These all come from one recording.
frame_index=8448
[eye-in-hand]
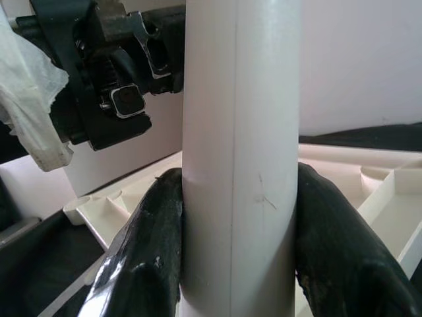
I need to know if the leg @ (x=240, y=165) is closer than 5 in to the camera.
yes
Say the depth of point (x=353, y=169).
13.6 in
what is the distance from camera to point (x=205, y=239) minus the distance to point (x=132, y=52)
-1.1 in
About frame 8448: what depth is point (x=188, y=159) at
3.0 in
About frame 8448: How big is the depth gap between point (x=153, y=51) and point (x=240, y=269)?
1.1 in
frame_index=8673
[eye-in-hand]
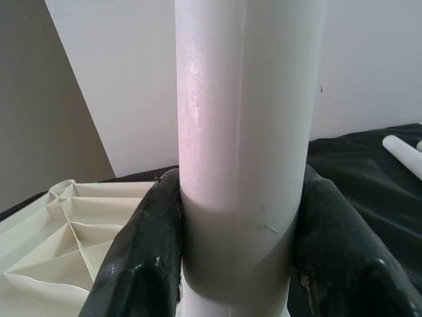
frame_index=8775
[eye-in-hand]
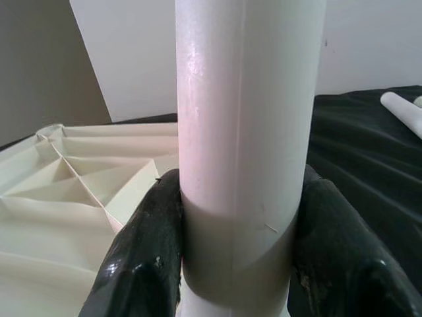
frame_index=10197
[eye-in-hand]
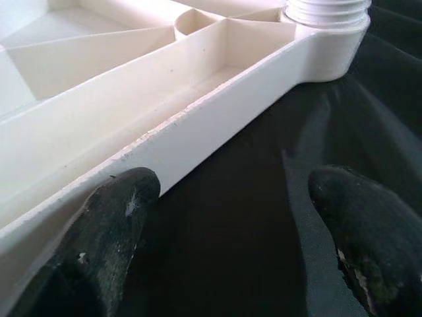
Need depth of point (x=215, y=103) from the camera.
4.5 in
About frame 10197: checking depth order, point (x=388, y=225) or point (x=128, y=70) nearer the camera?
point (x=388, y=225)
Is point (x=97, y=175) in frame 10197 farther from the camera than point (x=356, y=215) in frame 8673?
yes
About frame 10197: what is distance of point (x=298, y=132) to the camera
6.0 in
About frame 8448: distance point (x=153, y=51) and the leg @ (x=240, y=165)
2.2 in
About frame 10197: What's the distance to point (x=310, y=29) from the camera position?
6.7 in
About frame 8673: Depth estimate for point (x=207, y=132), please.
2.5 in
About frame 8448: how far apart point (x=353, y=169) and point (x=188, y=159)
13.0 in
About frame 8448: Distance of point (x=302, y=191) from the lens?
2.9 in
